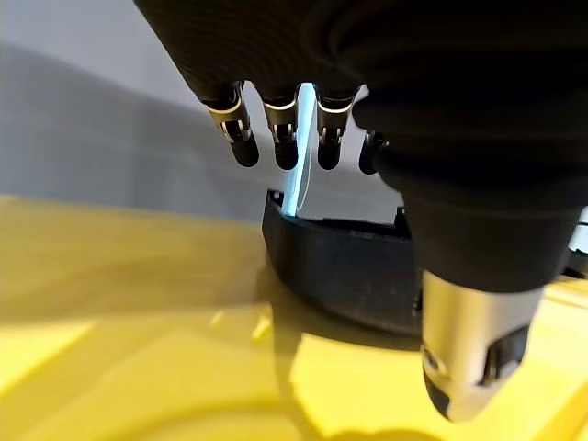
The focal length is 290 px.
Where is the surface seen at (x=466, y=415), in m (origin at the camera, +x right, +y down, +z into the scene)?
(0.052, 0.056, 0.090)

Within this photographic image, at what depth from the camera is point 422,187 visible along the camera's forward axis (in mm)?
63

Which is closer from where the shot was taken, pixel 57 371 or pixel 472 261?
pixel 472 261

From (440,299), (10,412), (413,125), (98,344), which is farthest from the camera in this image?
(98,344)

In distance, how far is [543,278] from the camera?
0.068 meters

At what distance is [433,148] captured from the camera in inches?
2.36

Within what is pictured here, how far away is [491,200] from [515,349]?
4.9cm

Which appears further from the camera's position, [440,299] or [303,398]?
[303,398]

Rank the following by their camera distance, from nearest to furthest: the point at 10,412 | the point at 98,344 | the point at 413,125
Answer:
the point at 413,125, the point at 10,412, the point at 98,344

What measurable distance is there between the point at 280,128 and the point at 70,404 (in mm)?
185

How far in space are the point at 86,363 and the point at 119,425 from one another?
53 millimetres

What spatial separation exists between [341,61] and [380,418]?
6.82 inches

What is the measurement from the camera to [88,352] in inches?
6.86

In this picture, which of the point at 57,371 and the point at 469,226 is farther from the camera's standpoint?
the point at 57,371

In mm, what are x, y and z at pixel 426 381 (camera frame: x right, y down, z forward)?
(42, 48, 96)

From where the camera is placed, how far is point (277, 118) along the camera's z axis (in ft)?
0.572

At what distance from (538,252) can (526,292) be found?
0.013m

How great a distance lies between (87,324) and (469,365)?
0.735 feet

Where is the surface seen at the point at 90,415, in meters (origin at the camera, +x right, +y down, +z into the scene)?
(-0.099, 0.085, 0.136)

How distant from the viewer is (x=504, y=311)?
73mm

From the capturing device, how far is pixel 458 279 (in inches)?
2.89

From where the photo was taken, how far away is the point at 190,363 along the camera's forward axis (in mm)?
177

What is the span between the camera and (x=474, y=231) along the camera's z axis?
0.064m
